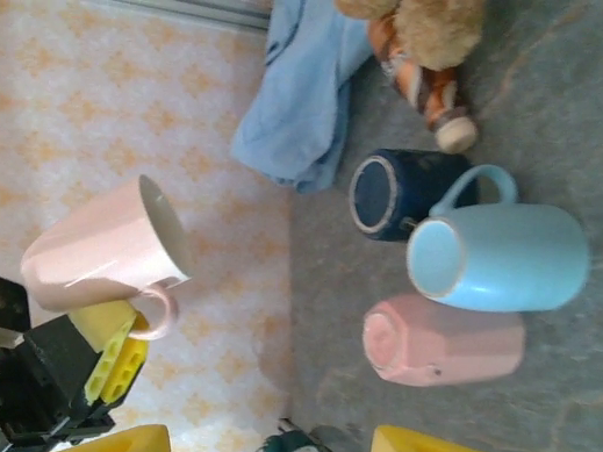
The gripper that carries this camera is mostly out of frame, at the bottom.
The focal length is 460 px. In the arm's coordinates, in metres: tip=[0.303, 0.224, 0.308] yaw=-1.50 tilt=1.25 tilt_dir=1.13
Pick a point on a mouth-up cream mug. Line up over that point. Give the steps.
Mouth-up cream mug: at (120, 249)
Spot straight below the gripper: right of the image
Gap right in the image: about -0.215 m
Gap up in the image: about 0.057 m
Image right, in the arm's axes = (cos(yaw), sin(yaw)) = (cos(-1.50), sin(-1.50)) = (0.071, -0.997)
Image up, in the arm's axes = (-sin(yaw), cos(yaw)) = (0.997, 0.071)
Move = gap right * image right + gap up * image up = -0.215 * (0.071, -0.997) + 0.057 * (0.997, 0.071) = (0.042, 0.218) m
New position = tip + move = (0.303, 0.224) + (0.042, 0.218) = (0.345, 0.442) m
Distance to move = sqrt(0.042^2 + 0.218^2) = 0.222 m
Lined up already (within 0.02 m)? 0.222 >= 0.02, so no
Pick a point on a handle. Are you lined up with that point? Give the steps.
Handle: at (502, 179)
Spot straight below the gripper: right of the image
Gap right in the image: about -0.185 m
Gap up in the image: about 0.119 m
Image right, in the arm's axes = (cos(yaw), sin(yaw)) = (cos(-1.50), sin(-1.50)) = (0.071, -0.997)
Image up, in the arm's axes = (-sin(yaw), cos(yaw)) = (0.997, 0.071)
Move = gap right * image right + gap up * image up = -0.185 * (0.071, -0.997) + 0.119 * (0.997, 0.071) = (0.106, 0.193) m
New position = tip + move = (0.303, 0.224) + (0.106, 0.193) = (0.409, 0.417) m
Distance to move = sqrt(0.106^2 + 0.193^2) = 0.220 m
Lined up (within 0.02 m)? 0.220 >= 0.02, so no
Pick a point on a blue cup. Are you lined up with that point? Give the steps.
Blue cup: at (396, 186)
Spot straight below the gripper: right of the image
Gap right in the image: about -0.230 m
Gap up in the image: about 0.118 m
Image right, in the arm's axes = (cos(yaw), sin(yaw)) = (cos(-1.50), sin(-1.50)) = (0.071, -0.997)
Image up, in the arm's axes = (-sin(yaw), cos(yaw)) = (0.997, 0.071)
Move = gap right * image right + gap up * image up = -0.230 * (0.071, -0.997) + 0.118 * (0.997, 0.071) = (0.101, 0.238) m
New position = tip + move = (0.303, 0.224) + (0.101, 0.238) = (0.404, 0.462) m
Distance to move = sqrt(0.101^2 + 0.238^2) = 0.259 m
Lined up (within 0.02 m)? 0.259 >= 0.02, so no
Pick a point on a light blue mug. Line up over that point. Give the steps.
Light blue mug: at (504, 256)
Spot straight below the gripper: right of the image
Gap right in the image: about -0.134 m
Gap up in the image: about 0.053 m
Image right, in the arm's axes = (cos(yaw), sin(yaw)) = (cos(-1.50), sin(-1.50)) = (0.071, -0.997)
Image up, in the arm's axes = (-sin(yaw), cos(yaw)) = (0.997, 0.071)
Move = gap right * image right + gap up * image up = -0.134 * (0.071, -0.997) + 0.053 * (0.997, 0.071) = (0.043, 0.137) m
New position = tip + move = (0.303, 0.224) + (0.043, 0.137) = (0.346, 0.361) m
Distance to move = sqrt(0.043^2 + 0.137^2) = 0.144 m
Lined up already (within 0.02 m)? 0.144 >= 0.02, so no
